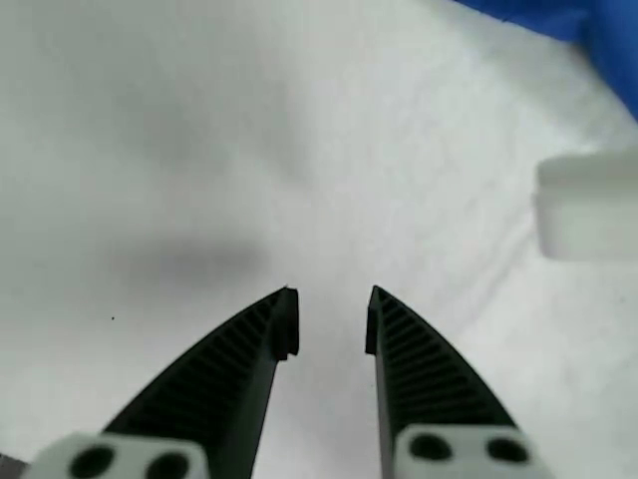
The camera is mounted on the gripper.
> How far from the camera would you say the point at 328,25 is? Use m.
0.134
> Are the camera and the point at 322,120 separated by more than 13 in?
no
